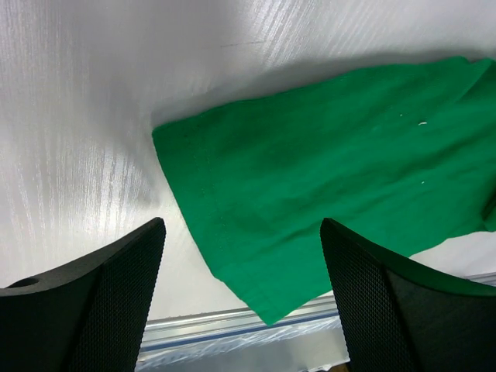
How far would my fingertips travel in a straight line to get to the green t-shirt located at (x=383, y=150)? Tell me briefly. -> 9.2 cm away.
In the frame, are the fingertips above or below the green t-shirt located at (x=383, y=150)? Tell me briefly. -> In the frame, the fingertips are below the green t-shirt located at (x=383, y=150).
